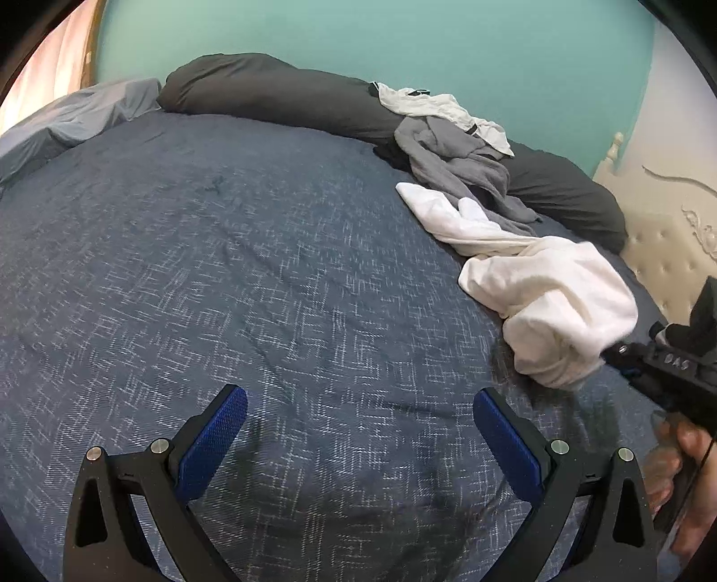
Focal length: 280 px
Pick the nearer of the bare blue bedspread at (224, 268) and the point at (183, 375).
Answer: point at (183, 375)
Tell which is farther away: the point at (349, 354) or the point at (391, 510).
Answer: point at (349, 354)
What's the range from the camera to the point at (300, 263) (millimeters)? No need to be exact. Number only.
Answer: 234
Let me know the depth of the point at (166, 362). Measure in millimeters. No need to be exact. Number only.
Answer: 136
Please tell me the depth of the point at (494, 148) as seen from the camera. Measure in millimeters. No need to be exact. Number only.
Answer: 626
How long would a straight line from the bare blue bedspread at (224, 268) to the point at (166, 362) be (millimeters)? No need to be exact. Number only.
Answer: 92
Camera distance of the point at (246, 178) (millimeters)? No need to be exact. Number only.
Answer: 330
